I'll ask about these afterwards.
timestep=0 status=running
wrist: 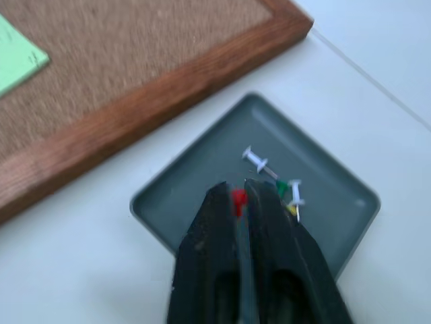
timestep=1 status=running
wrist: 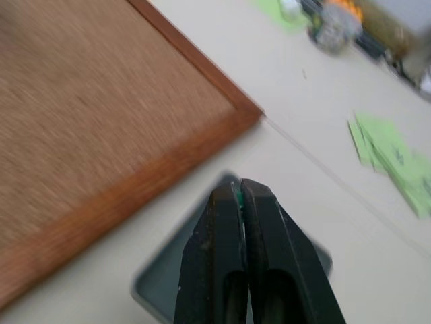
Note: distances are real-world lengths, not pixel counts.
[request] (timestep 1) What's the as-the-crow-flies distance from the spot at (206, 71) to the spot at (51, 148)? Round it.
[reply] 14 centimetres.
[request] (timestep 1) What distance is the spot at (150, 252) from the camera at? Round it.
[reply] 14 centimetres.
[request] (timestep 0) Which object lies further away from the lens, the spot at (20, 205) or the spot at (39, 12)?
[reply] The spot at (39, 12).
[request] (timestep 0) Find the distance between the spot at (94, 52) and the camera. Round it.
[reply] 14 centimetres.
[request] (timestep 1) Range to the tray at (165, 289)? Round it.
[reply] 13 centimetres.
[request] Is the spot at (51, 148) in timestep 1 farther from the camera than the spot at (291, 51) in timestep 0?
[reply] No.
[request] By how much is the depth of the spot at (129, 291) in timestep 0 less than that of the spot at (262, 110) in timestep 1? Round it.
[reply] 11 centimetres.
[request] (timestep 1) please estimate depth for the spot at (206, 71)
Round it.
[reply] 23 centimetres.
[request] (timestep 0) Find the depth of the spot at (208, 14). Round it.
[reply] 16 centimetres.
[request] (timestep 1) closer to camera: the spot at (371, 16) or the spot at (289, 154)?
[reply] The spot at (289, 154).
